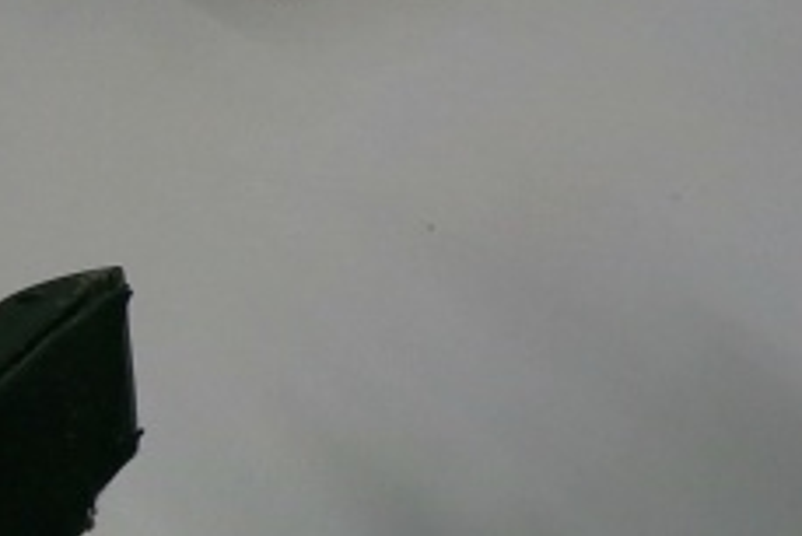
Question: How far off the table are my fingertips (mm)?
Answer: 64 millimeters

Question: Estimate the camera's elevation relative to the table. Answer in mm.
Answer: 155 millimeters

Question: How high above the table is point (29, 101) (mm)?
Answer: 0 millimeters

